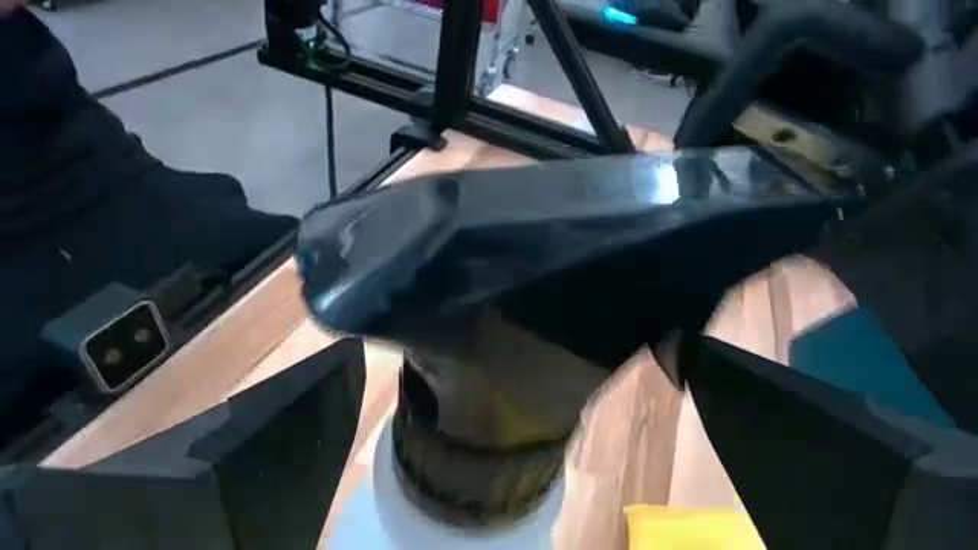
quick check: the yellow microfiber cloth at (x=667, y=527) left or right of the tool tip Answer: Confirmed: right.
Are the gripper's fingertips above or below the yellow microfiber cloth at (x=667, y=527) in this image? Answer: The gripper's fingertips appear above the yellow microfiber cloth at (x=667, y=527) in the image.
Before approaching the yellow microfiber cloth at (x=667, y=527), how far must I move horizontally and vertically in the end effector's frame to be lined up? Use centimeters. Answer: You'd move 8.6 cm right and 16.5 cm down.
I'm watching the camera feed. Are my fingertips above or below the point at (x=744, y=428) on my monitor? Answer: The fingertips appear above the point at (x=744, y=428) in the frame.
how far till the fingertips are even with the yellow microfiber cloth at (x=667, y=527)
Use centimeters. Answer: About 10.7 cm, forward only.
